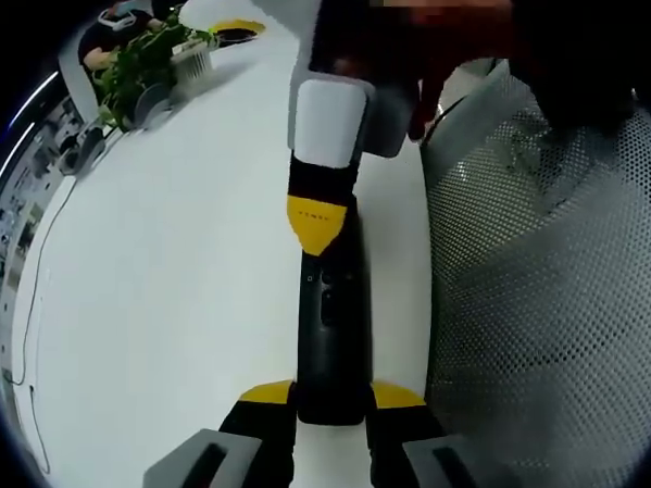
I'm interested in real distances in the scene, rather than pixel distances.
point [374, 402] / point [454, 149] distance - 192 mm
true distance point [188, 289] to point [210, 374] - 65 mm
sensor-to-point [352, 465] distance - 84 mm
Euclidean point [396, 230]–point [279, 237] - 84 mm
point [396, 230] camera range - 160 mm
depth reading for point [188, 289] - 148 mm
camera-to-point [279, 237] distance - 164 mm
